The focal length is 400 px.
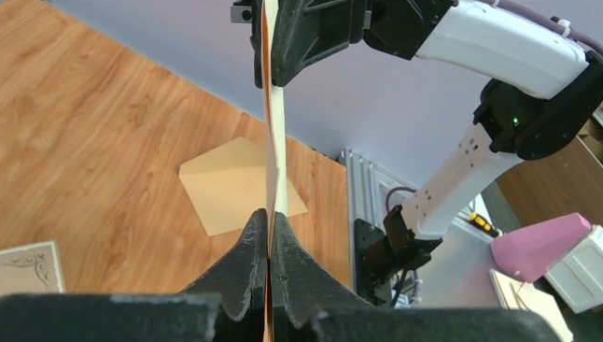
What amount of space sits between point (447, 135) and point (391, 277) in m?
0.366

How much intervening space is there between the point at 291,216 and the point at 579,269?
2.728 meters

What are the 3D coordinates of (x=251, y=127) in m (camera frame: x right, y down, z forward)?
(-0.101, -0.086, 0.800)

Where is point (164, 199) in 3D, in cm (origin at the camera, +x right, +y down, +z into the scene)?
(-19.8, 4.1, 57.1)

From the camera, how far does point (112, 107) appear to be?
61.9 centimetres

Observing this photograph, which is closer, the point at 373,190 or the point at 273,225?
the point at 273,225

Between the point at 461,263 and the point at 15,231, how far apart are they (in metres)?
0.856

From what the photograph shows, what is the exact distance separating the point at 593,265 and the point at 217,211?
285.6cm

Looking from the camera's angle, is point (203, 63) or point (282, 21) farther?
point (203, 63)

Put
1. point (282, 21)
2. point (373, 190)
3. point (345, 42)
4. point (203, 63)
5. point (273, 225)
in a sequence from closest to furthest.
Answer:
point (273, 225) < point (282, 21) < point (345, 42) < point (203, 63) < point (373, 190)

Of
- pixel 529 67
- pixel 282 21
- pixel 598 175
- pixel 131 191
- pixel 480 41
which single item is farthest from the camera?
pixel 598 175

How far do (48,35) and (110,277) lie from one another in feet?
1.430

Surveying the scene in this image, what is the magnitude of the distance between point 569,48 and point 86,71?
25.72 inches

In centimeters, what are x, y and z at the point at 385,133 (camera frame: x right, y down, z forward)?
(18.9, -8.6, 93.1)

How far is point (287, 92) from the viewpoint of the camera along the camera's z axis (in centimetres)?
87.1

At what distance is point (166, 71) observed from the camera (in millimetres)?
756

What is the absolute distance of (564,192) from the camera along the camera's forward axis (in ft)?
10.474

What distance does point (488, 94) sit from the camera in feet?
1.632

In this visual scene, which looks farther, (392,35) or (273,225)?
(392,35)

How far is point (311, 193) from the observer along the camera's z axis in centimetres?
77.6

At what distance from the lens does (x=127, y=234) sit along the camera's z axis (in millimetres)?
505

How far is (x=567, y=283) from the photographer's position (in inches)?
107.96

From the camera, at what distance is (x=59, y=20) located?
2.205 ft
